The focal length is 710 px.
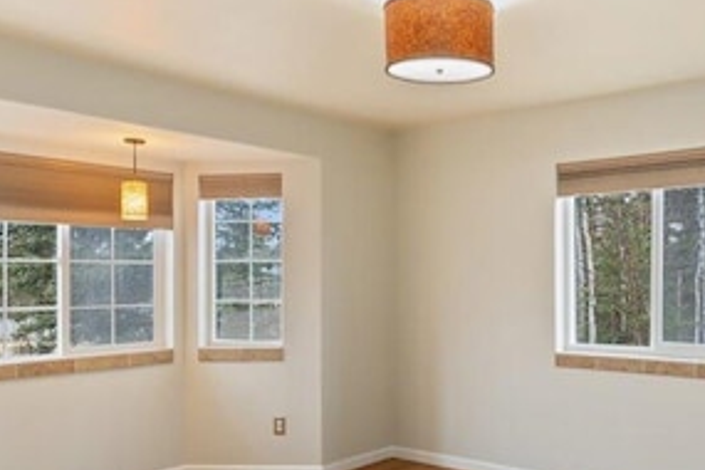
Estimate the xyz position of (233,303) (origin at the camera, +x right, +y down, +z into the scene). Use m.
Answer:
(-0.78, 0.49, 5.26)

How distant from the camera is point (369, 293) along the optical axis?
526 cm

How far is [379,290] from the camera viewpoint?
5.33 metres

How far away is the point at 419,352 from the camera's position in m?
5.26

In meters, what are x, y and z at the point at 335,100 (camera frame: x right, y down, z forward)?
(-0.07, -0.82, 4.61)

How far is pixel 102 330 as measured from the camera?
5.04m

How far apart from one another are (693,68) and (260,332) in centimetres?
332

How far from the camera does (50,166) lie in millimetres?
4808

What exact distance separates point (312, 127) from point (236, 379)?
5.91 feet

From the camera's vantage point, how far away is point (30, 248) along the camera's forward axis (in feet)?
15.8

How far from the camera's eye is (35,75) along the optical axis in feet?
12.5

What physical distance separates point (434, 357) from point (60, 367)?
2.33 m

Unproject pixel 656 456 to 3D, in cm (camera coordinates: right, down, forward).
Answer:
(177, 130, 382)

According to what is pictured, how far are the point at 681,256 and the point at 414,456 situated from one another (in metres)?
2.49

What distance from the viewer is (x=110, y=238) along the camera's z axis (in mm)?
5131

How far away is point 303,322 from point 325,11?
2456 millimetres

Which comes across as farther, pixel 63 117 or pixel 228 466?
pixel 228 466

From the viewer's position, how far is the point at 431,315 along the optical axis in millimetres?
5176

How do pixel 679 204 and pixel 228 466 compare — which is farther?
pixel 228 466

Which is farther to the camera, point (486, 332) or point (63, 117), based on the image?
point (486, 332)

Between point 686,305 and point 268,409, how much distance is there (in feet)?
9.45
